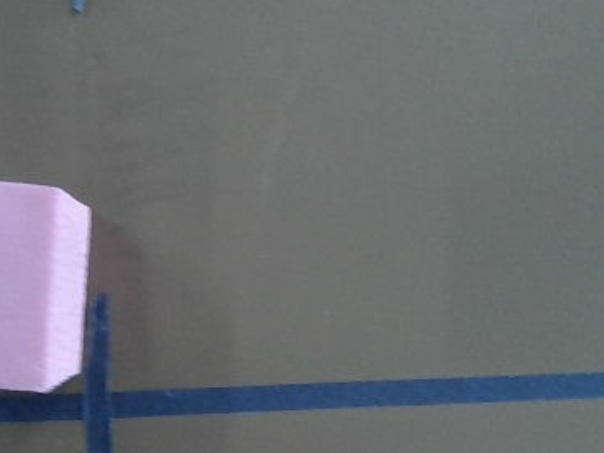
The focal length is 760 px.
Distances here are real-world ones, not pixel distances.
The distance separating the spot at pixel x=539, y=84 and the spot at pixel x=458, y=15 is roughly 41 mm.
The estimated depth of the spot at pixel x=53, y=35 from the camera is 282 mm.
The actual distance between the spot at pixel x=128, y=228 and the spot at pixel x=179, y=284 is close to 28 mm.
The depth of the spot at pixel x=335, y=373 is 287 mm.
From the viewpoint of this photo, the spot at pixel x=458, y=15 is 303 mm away.
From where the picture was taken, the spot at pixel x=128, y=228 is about 281 mm away.
